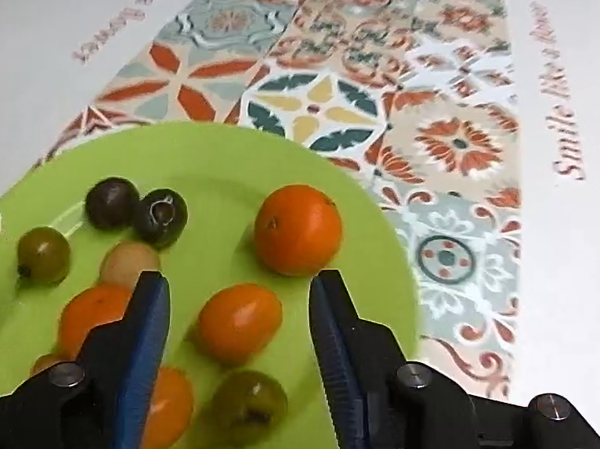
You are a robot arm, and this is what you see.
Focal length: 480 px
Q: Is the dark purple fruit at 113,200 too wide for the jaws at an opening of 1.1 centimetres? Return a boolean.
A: True
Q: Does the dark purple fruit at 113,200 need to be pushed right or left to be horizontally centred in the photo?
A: right
